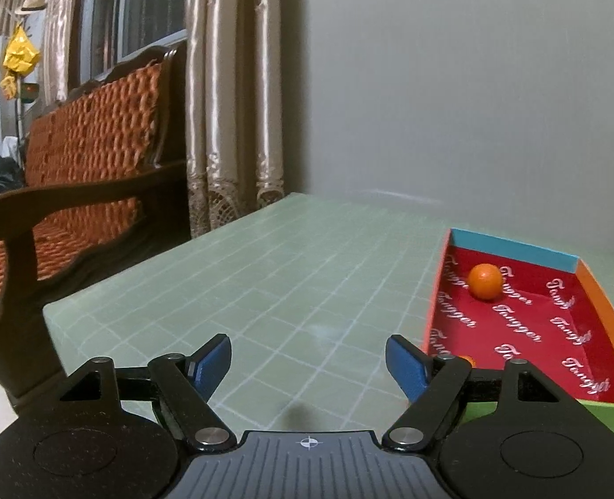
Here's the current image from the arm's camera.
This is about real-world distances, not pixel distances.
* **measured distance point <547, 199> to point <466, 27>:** 35.0cm.
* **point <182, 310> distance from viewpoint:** 28.6cm.
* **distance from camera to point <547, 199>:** 48.3cm.
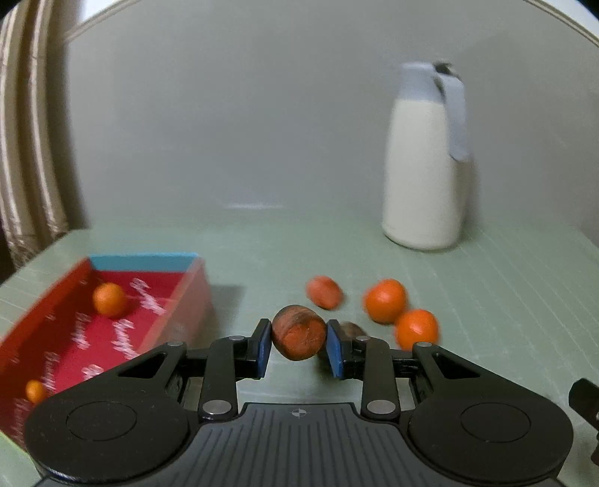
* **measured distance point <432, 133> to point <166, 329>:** 35.3cm.
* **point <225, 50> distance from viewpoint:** 38.7cm.
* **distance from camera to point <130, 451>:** 3.9cm.
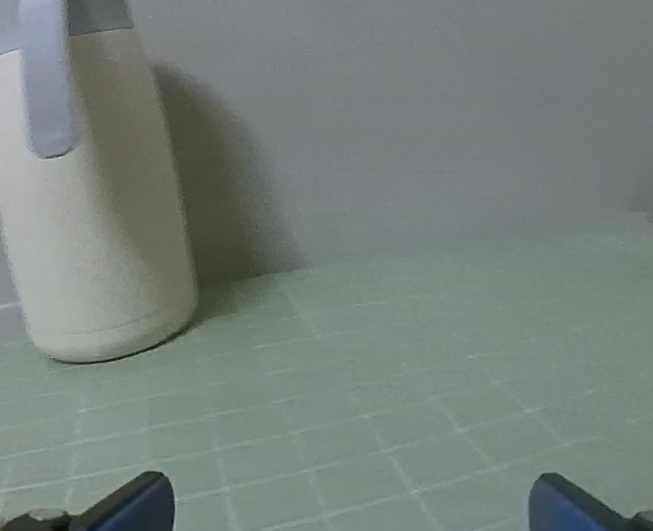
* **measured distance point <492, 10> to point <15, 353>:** 48.7cm.
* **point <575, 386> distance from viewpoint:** 30.7cm.
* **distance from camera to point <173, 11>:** 48.1cm.
